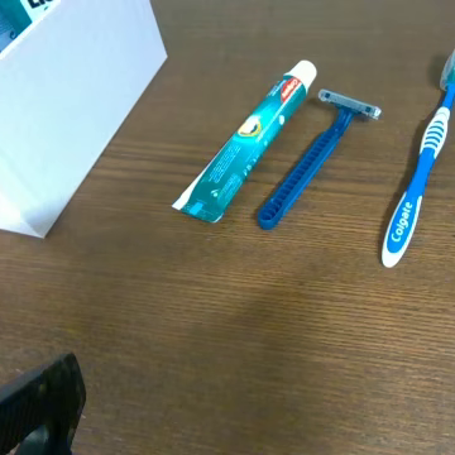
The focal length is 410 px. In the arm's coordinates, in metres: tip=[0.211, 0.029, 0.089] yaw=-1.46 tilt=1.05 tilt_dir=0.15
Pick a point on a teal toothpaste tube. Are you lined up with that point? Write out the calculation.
Teal toothpaste tube: pixel (205, 197)
Going straight down, the gripper lands at: (294, 442)
Offset right in the image ≈ -0.052 m
Offset up in the image ≈ 0.131 m
Image right, in the arm's axes = (cos(yaw), sin(yaw)) = (cos(-1.46), sin(-1.46)) = (0.111, -0.994)
Image up, in the arm's axes = (-sin(yaw), cos(yaw)) = (0.994, 0.111)
Move = offset right * image right + offset up * image up = -0.052 * (0.111, -0.994) + 0.131 * (0.994, 0.111) = (0.124, 0.066) m
Target = tip + move = (0.211, 0.029) + (0.124, 0.066) = (0.335, 0.095) m
Distance to move = sqrt(0.124^2 + 0.066^2) = 0.140 m
Lined up (within 0.02 m)? 0.140 >= 0.02, so no
